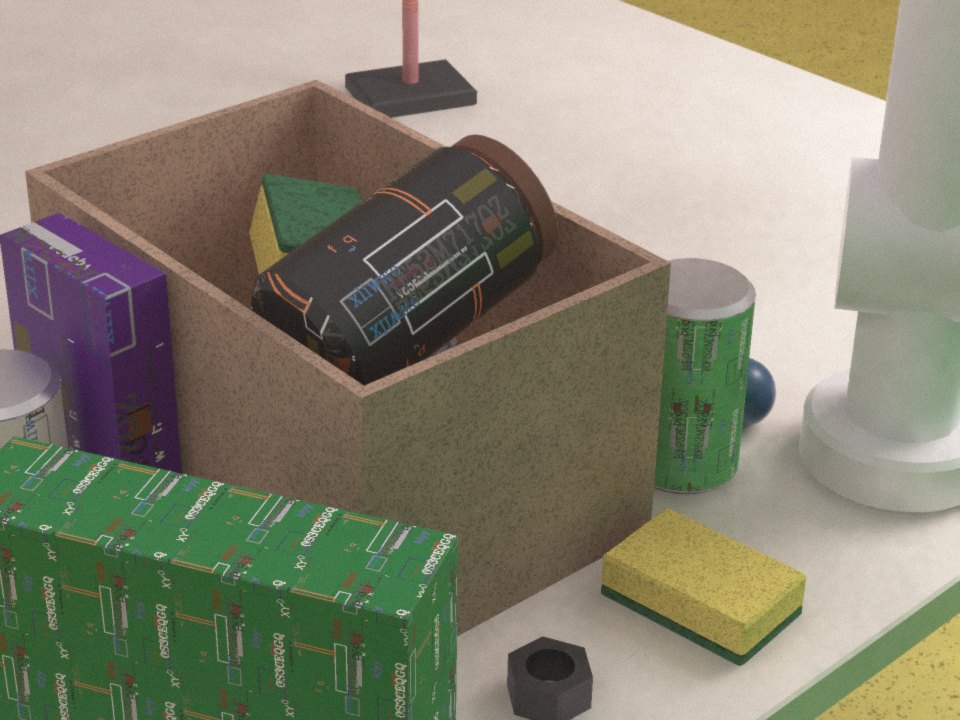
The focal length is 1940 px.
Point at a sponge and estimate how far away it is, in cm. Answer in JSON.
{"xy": [703, 585], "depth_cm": 99.3}
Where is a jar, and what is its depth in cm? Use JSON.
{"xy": [413, 260], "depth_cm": 93.5}
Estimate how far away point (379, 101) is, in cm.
153.0
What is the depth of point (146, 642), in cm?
81.7
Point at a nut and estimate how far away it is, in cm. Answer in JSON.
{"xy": [549, 667], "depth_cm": 96.5}
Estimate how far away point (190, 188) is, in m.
1.139
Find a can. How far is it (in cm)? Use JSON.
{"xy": [703, 376], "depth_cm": 106.2}
